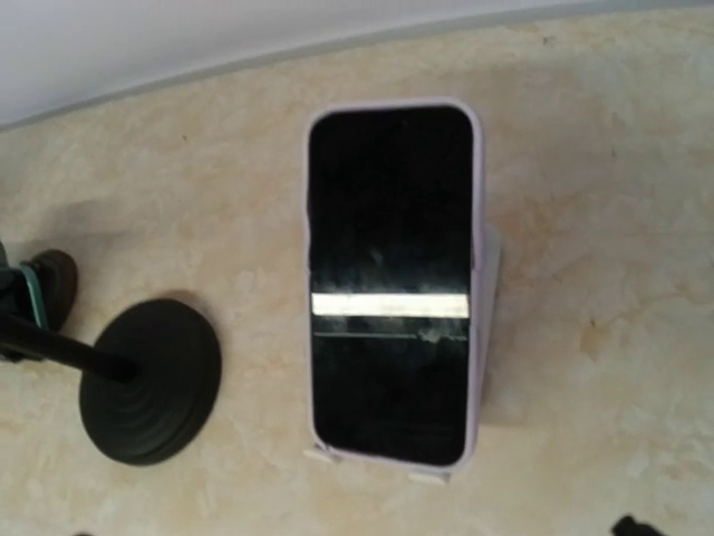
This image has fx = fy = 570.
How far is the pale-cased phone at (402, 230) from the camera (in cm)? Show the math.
Physical span ≈ 15.0 cm
Edge pixels: (401, 101), (405, 465)
Apparent span = √((405 − 401)² + (465 − 101)²) = 364 px
Distance from the camera = focal length × physical span / apparent span = 570 × 15.0 / 364 = 23.5 cm
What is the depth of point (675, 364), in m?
0.25
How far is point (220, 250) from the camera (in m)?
0.39
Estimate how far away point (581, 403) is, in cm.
26.2
